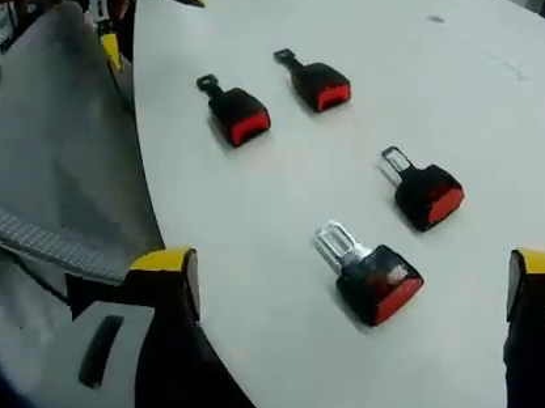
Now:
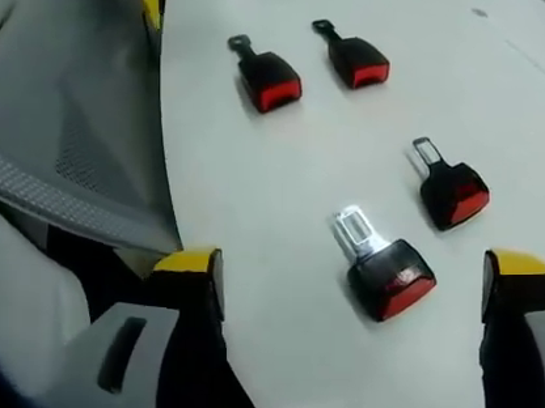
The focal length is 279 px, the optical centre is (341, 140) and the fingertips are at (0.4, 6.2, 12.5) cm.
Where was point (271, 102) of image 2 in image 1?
[243, 135]
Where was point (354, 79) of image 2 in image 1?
[319, 102]
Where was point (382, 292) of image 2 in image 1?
[372, 297]
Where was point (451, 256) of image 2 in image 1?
[434, 255]
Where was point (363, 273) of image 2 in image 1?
[351, 283]
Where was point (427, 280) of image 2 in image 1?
[414, 280]
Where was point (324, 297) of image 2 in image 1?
[315, 308]
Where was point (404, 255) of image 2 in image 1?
[387, 260]
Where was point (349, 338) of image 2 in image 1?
[344, 344]
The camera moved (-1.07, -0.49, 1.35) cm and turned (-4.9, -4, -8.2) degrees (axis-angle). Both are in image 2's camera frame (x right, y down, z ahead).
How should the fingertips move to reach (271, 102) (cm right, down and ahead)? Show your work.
Same point in image 1: (243, 135)
Lens distortion: small
With the camera's turn undone = (243, 135) rotated by (4.9, 4, 8.2) degrees = (267, 99)
Disparity in x = 267 - 271 = -4 px, too small to triangulate
Depth ~ 27.0 cm
Right of the camera ~ -7.0 cm
Down from the camera ~ -3.7 cm
Offset = (right, down, depth) - fingertips = (-7.0, -3.7, 27.0) - (0.4, 6.2, 12.5) = (-7.4, -9.9, 14.5) cm
Would closing now pinch that exact spot? no
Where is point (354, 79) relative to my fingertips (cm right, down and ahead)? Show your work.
Same point in image 1: (319, 102)
Lens distortion: small
With the camera's turn undone = (319, 102) rotated by (4.9, 4, 8.2) degrees = (346, 76)
Disparity in x = 346 - 354 = -8 px, too small to triangulate
Depth ~ 30.2 cm
Right of the camera = (x - centre x) * depth / focal length = (354 - 341) * 30.2 / 279 = 1.4 cm
Down from the camera = (y - centre y) * depth / focal length = (79 - 140) * 30.2 / 279 = -6.6 cm
Offset = (right, down, depth) - fingertips = (1.4, -6.6, 30.2) - (0.4, 6.2, 12.5) = (1.0, -12.8, 17.7) cm
Would closing now pinch that exact spot? no
